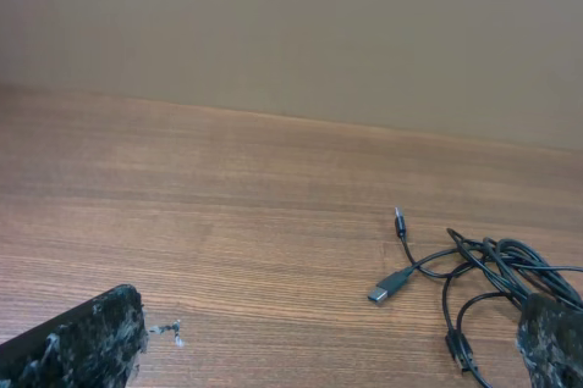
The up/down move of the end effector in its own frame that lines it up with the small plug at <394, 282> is 160 mm down.
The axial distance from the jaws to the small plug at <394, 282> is 187 mm.
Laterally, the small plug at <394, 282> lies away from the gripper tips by 48 mm right.
